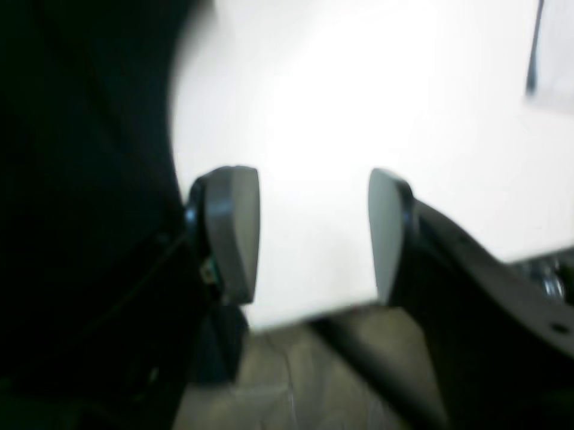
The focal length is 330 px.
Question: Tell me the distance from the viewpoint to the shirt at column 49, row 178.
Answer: Approximately 14.5 cm.

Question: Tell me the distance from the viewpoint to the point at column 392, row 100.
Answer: Approximately 21.2 cm.

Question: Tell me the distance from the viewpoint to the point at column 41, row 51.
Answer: Approximately 13.6 cm.

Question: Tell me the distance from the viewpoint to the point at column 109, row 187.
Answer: Approximately 15.5 cm.

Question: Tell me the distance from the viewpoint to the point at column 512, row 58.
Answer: Approximately 25.4 cm.

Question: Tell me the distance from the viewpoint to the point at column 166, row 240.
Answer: Approximately 8.1 cm.

